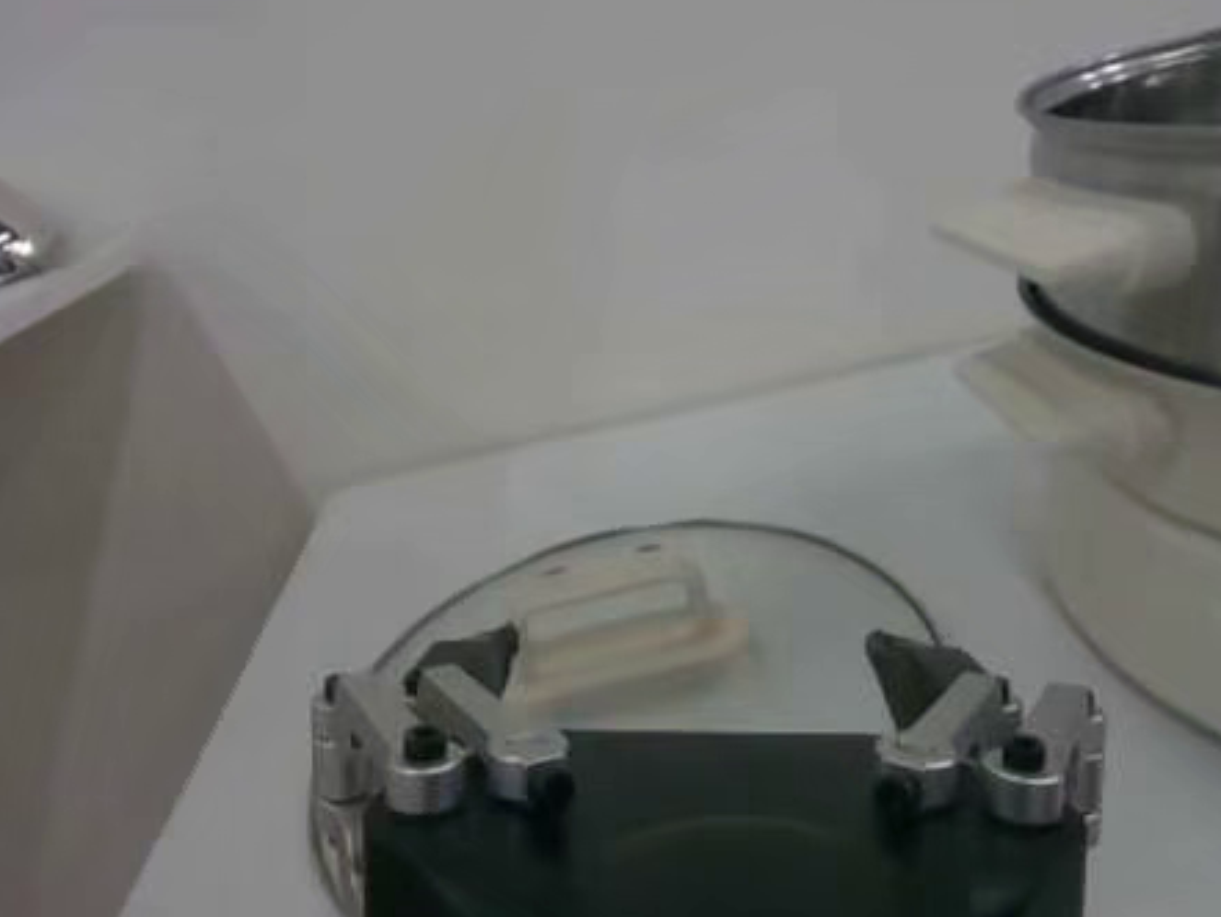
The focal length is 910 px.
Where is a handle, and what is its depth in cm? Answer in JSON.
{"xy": [1062, 233], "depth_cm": 26.9}
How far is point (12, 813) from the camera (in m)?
0.767
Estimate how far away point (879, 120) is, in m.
0.614
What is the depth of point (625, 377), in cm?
67.0
